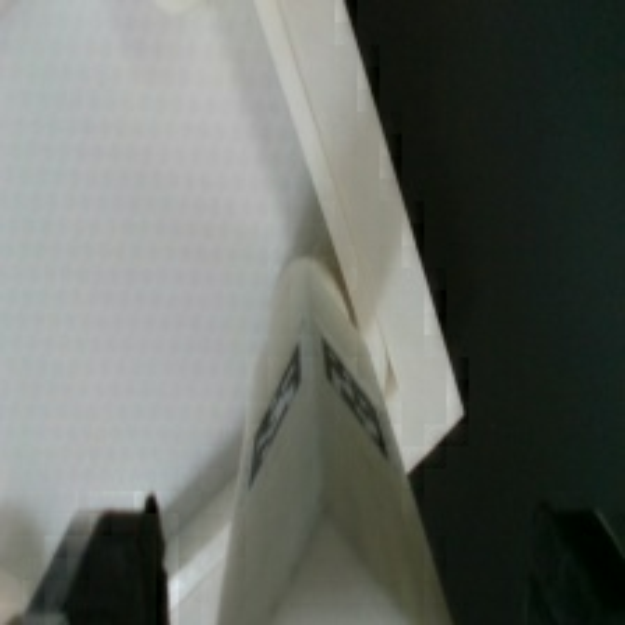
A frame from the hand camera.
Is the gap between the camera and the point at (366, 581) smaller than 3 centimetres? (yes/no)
No
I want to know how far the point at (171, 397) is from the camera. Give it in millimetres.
I'd estimate 195 millimetres.
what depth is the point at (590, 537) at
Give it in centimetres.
Depth: 7.8 centimetres.
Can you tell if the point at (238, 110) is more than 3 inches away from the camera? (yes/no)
Yes
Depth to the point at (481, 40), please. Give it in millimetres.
That's 185 millimetres.
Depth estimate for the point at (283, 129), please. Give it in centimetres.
It's roughly 18.3 centimetres from the lens.
